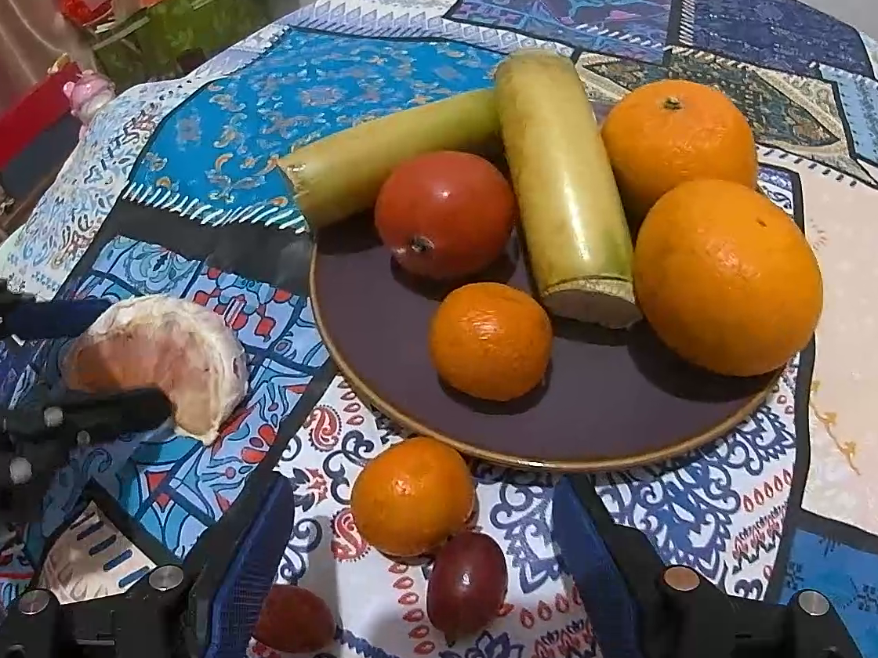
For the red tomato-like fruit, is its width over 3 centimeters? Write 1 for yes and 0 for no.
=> 1
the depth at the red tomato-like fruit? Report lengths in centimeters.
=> 15.7 centimeters.
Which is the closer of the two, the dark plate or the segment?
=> The dark plate.
